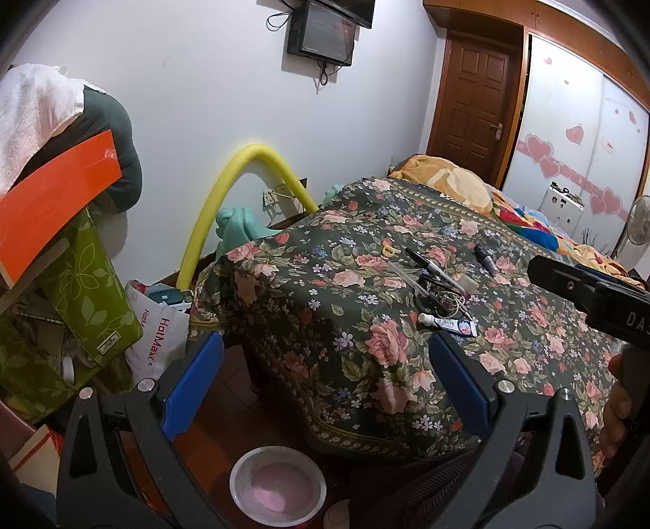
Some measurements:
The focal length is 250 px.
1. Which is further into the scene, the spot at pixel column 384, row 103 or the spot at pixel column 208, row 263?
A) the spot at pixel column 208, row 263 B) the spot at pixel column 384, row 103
B) the spot at pixel column 384, row 103
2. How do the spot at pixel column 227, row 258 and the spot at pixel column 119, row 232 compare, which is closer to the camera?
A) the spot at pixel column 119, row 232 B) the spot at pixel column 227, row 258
B) the spot at pixel column 227, row 258
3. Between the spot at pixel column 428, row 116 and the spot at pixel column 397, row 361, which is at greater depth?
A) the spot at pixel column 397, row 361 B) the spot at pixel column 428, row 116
B) the spot at pixel column 428, row 116
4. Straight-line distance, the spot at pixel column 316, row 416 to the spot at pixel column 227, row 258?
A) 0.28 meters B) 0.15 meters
A) 0.28 meters
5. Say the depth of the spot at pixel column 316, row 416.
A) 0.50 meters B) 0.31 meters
B) 0.31 meters
